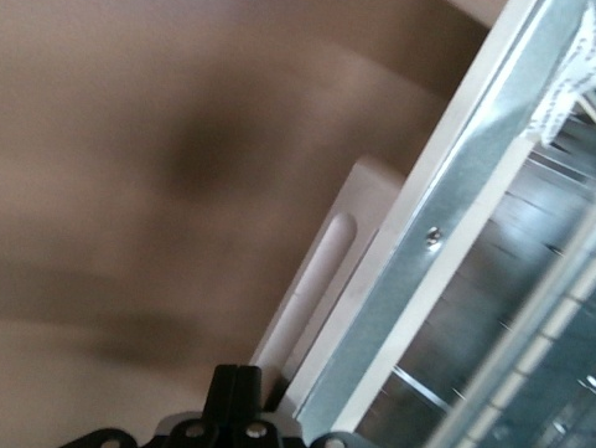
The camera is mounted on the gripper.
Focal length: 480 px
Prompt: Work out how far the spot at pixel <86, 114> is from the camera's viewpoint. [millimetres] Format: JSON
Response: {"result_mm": 155}

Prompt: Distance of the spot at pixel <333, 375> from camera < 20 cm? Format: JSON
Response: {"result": true}

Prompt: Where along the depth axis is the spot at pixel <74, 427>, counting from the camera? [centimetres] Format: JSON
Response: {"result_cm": 20.9}

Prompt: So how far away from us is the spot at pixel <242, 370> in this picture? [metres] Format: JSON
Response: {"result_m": 0.143}

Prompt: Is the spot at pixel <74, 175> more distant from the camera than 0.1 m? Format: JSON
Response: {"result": true}

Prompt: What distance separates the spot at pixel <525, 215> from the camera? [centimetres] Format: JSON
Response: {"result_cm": 23.6}

